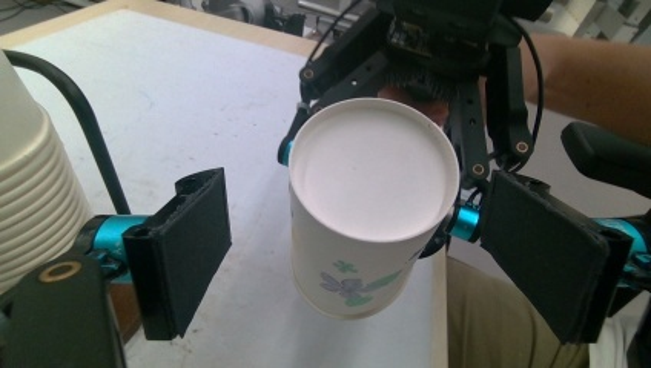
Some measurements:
I'm wondering how far point [327, 227] is from point [306, 216]. In centimeters, please. Answer: I get 0.9 cm.
depth from camera for point [306, 216]
In centimeters, please. Answer: 10.1 cm from the camera.
Give an estimate of the distance between point [59, 221] and point [198, 22]. In centimeters, please. Answer: Roughly 47.2 cm in a straight line.
Which of the two, point [430, 325] or point [625, 181], is further from the camera? Answer: Point [625, 181] is further.
Distance of point [625, 181] relative to point [430, 325] (centimeters)? Answer: Roughly 24.9 cm.
What's the z-distance of point [59, 221] from the camera (centimeters)? Answer: It's about 15.1 cm away.
